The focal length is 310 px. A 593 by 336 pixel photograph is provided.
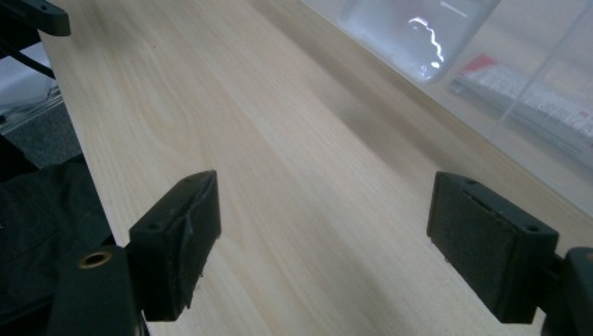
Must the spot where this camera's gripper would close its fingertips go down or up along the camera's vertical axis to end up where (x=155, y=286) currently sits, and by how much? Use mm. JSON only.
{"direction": "down", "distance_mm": 19}

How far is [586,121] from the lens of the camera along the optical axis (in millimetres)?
161

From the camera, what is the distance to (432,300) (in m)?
0.14

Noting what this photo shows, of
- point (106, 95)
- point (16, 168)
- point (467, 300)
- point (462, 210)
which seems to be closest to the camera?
point (462, 210)

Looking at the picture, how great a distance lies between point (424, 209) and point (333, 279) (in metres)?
0.06

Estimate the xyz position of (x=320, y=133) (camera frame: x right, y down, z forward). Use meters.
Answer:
(0.016, -0.022, 0.198)

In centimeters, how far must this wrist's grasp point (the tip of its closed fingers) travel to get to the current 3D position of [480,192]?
5.1

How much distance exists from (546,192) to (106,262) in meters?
0.20

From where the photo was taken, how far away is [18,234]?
280 mm

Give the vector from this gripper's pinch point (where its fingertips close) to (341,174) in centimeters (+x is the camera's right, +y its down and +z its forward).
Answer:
(1.9, -0.3, 7.0)

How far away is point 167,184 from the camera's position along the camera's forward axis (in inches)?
7.66

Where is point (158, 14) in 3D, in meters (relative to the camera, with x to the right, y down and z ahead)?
(-0.129, -0.144, 0.284)

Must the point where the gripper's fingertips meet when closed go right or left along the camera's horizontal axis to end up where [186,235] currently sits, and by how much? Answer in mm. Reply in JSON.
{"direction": "left", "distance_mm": 35}

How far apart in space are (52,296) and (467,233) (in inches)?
11.89

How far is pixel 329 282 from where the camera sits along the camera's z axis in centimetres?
15.4

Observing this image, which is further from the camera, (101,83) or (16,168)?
(16,168)

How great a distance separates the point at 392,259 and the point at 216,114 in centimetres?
15.0

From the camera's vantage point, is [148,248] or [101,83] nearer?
[148,248]

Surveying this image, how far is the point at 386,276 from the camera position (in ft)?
0.50

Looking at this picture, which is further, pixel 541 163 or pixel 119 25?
pixel 119 25

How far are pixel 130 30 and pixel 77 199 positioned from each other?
0.17 m

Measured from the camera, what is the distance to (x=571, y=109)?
16.7cm

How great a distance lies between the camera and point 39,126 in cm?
119.8

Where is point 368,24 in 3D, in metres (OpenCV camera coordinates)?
(0.039, -0.076, 0.161)

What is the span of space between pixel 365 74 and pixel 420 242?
0.401 feet

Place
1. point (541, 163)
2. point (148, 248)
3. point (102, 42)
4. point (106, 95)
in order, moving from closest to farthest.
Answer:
point (148, 248) → point (541, 163) → point (106, 95) → point (102, 42)

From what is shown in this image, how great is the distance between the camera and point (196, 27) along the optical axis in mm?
268
